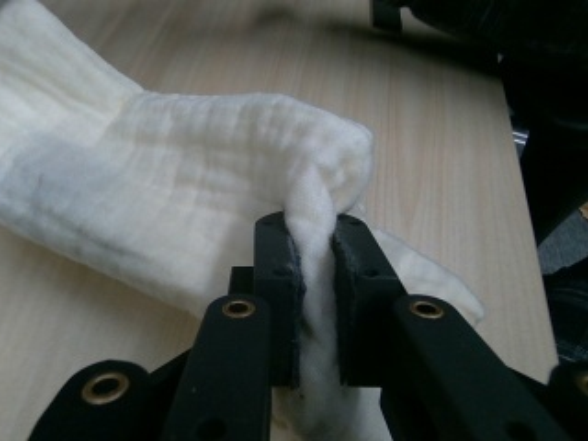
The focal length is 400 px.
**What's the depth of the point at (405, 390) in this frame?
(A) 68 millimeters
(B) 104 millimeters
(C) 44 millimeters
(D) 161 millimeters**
A

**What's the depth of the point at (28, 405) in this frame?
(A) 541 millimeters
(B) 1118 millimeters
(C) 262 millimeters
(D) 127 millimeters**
D

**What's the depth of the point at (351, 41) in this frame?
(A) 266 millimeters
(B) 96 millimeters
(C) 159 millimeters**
A

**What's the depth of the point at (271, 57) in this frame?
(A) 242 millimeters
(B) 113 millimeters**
A

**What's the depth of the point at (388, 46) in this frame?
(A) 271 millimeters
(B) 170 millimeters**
A

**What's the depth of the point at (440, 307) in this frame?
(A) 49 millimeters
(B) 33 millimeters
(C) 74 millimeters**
C

